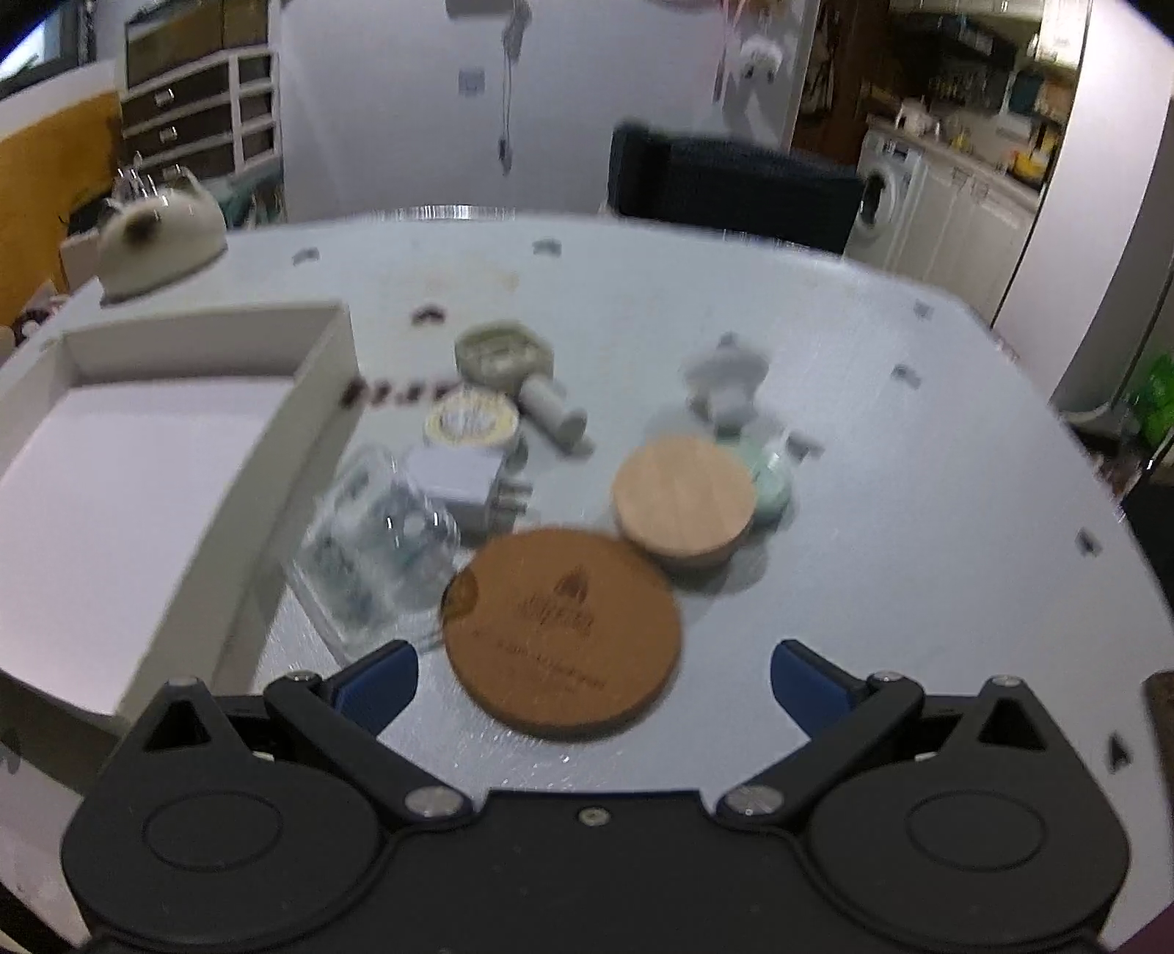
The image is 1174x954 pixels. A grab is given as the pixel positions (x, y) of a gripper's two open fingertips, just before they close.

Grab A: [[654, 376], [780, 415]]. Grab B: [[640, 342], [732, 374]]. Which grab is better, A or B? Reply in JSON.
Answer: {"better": "A", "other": "misses"}

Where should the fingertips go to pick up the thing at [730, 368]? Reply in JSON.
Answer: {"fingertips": [[663, 389], [779, 407]]}

